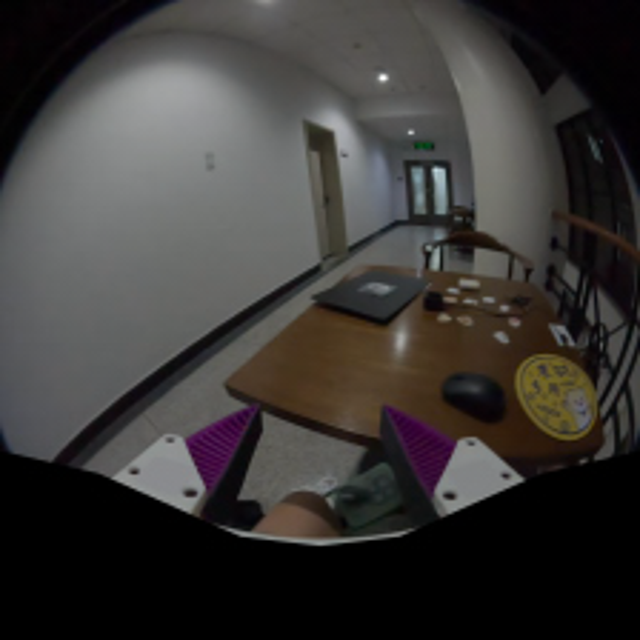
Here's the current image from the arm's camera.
depth reading for the dark mouse: 0.29 meters.
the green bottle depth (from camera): No green bottle in this image.
